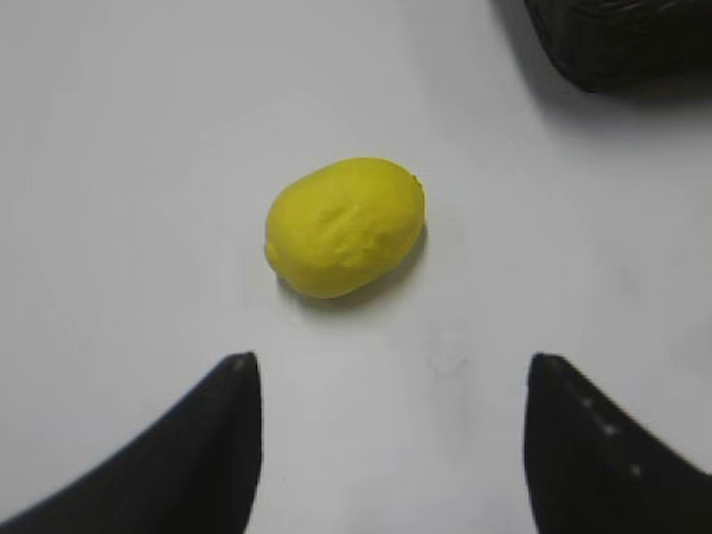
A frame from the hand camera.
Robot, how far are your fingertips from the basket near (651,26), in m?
Roughly 0.30 m
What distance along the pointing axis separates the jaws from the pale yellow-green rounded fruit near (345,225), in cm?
Roughly 20 cm
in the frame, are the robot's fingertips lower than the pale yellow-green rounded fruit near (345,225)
Yes
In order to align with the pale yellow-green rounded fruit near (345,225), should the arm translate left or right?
Left
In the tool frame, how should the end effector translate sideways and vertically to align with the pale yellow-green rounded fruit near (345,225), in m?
0.02 m to the left, 0.04 m down
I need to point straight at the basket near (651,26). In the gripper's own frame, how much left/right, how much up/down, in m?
0.13 m to the right, 0.05 m up
